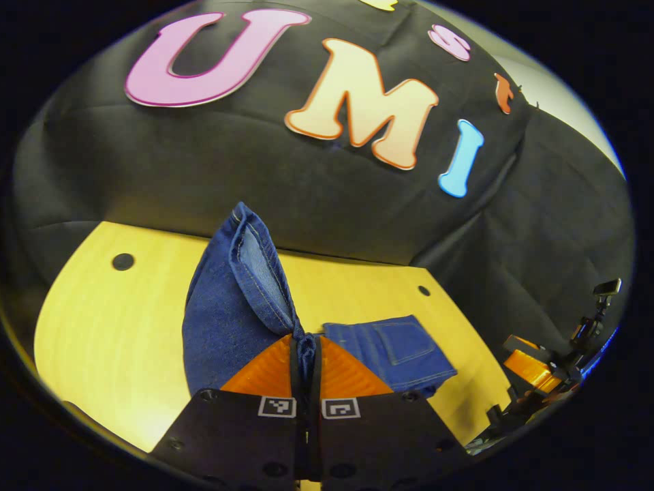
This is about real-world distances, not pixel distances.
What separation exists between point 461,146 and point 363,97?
0.343m

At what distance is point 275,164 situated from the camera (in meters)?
0.385

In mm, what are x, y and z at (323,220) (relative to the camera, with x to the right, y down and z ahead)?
(-7, -67, 510)

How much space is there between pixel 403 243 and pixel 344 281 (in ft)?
0.852

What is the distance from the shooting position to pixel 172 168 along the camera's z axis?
316mm

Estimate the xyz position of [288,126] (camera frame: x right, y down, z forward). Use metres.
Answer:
(-0.065, -0.246, 0.337)

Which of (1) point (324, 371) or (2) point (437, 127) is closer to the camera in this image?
(1) point (324, 371)

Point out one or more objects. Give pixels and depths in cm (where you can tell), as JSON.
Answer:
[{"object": "cuffs", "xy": [246, 273], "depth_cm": 13.6}, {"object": "table", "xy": [100, 326]}]

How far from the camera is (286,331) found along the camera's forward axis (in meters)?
0.133

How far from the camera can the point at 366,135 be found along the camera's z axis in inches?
15.44

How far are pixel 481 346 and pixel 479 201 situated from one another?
0.566 m

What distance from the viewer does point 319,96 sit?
1.016ft

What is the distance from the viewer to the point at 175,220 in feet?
1.310

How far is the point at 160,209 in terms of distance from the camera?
1.205 feet

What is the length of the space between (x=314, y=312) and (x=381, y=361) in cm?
16.7

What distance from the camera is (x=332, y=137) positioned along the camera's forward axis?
37.6 cm

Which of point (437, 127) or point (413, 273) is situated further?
point (413, 273)

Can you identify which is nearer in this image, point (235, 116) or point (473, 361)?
point (235, 116)
